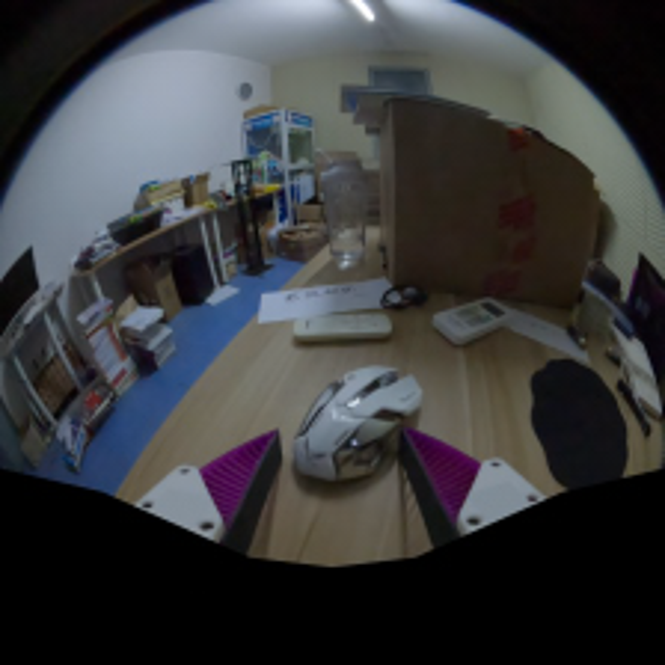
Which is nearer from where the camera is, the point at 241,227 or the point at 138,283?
the point at 138,283

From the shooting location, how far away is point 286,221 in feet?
10.07

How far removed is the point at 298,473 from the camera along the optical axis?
0.18 metres

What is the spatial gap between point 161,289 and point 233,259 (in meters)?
0.98

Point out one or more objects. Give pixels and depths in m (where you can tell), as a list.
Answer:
- dark round mouse mat (580,423)
- keyboard (639,375)
- wooden table (476,372): 0.253 m
- cluttered desk (158,236)
- large cardboard box (485,197): 0.292 m

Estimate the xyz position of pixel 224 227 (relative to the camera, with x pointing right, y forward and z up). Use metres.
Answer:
(-1.203, 2.530, 1.160)

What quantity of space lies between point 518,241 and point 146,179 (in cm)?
259.4

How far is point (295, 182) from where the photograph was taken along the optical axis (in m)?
2.92

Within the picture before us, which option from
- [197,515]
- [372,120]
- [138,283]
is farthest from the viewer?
[138,283]

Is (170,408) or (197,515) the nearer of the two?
(197,515)

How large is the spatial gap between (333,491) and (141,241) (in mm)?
1863

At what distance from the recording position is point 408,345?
0.30 m

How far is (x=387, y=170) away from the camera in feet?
1.24

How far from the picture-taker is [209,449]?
193mm

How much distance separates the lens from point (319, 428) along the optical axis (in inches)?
6.75

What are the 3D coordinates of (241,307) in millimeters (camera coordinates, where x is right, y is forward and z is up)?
(-700, 1912, 190)

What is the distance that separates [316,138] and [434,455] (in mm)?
4219

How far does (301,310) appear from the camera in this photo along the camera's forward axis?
0.38 metres
